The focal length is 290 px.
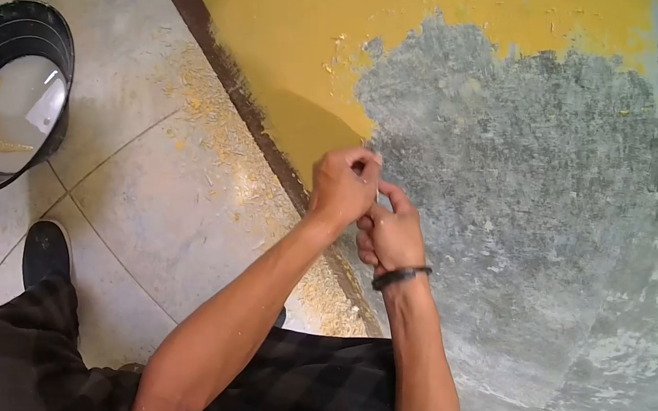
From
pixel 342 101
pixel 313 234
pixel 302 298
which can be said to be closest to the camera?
pixel 313 234

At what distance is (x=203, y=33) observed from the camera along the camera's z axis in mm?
463

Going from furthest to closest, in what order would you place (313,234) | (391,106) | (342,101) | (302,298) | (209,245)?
(302,298) → (209,245) → (342,101) → (391,106) → (313,234)

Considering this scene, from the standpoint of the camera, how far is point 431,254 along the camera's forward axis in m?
0.455

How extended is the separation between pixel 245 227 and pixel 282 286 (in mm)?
360

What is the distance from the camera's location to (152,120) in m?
0.456

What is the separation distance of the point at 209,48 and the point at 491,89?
0.501 meters

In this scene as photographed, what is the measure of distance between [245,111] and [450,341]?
676 mm

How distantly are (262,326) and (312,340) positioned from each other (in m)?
0.258

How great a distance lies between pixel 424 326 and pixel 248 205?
1.470 ft

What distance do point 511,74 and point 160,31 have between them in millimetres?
594

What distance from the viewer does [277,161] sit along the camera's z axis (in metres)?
0.608

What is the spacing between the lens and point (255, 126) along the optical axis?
1.868 ft

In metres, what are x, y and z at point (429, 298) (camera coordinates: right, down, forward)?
(0.105, 0.093, 0.276)

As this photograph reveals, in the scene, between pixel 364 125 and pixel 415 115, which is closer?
pixel 415 115

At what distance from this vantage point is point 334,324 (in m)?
0.801

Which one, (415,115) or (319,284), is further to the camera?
(319,284)

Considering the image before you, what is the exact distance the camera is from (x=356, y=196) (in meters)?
0.320

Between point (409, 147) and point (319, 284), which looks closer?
point (409, 147)

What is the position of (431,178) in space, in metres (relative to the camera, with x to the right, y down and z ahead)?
(0.134, -0.036, 0.363)

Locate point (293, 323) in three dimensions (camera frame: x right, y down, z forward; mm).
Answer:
(-87, 303, 701)

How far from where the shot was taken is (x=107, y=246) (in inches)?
16.31

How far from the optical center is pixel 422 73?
0.278 m
